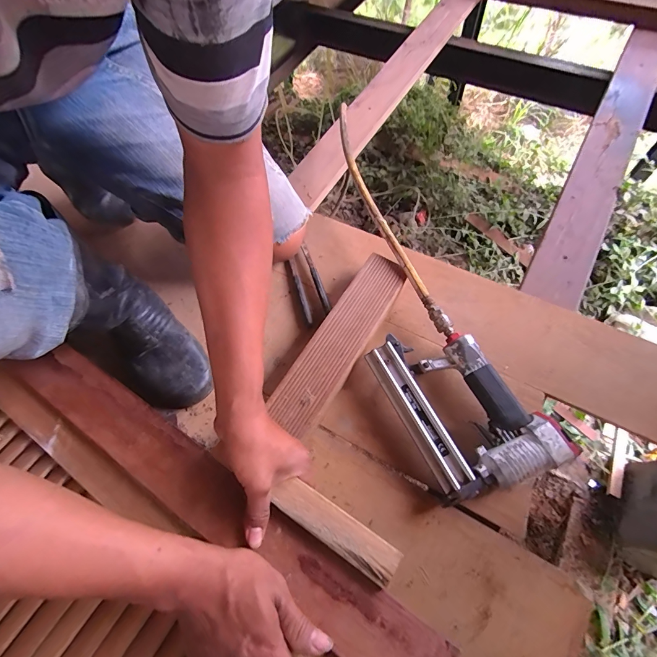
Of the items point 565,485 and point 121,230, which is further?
point 565,485

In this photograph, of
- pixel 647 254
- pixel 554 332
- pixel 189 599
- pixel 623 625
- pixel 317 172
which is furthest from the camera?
pixel 647 254

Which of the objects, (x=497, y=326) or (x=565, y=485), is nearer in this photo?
(x=497, y=326)

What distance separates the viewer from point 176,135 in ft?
1.331

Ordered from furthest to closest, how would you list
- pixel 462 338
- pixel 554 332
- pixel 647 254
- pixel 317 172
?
1. pixel 647 254
2. pixel 317 172
3. pixel 554 332
4. pixel 462 338

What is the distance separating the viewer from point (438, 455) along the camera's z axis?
42.2 centimetres

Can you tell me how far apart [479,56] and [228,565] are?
1.432 metres

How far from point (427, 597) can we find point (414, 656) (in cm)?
10.0

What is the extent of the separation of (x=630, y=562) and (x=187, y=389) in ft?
5.048

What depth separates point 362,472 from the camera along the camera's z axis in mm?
453

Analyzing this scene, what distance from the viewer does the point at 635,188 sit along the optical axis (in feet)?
6.183

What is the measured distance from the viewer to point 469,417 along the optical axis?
1.540ft

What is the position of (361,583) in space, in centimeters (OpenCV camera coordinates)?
(3.1, 24.2, 32.7)

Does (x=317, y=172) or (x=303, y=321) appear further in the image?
(x=317, y=172)

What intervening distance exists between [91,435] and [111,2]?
0.407 metres

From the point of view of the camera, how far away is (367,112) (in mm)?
814

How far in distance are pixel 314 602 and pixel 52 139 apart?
0.512 meters

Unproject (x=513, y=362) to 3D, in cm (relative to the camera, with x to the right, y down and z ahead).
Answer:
(26.9, 5.0, 50.1)

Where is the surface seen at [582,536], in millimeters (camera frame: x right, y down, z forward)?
(867, 711, 1177)

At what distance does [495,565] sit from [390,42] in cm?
149.0

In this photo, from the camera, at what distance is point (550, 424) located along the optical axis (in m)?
0.412

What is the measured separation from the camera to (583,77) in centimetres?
97.0

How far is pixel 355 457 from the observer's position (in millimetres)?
462
